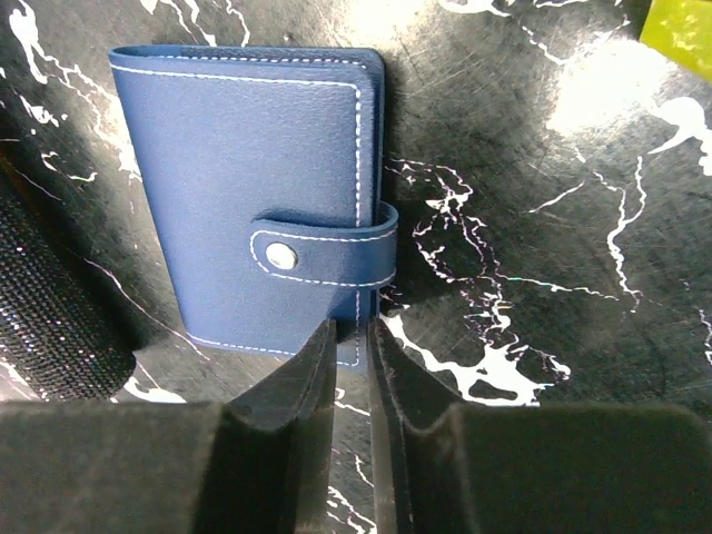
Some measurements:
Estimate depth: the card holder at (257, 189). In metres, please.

0.120m

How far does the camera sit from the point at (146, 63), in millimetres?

107mm

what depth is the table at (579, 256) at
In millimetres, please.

128mm

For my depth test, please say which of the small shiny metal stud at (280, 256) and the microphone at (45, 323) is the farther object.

the microphone

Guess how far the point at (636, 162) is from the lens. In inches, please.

4.3in

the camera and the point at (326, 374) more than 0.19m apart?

no

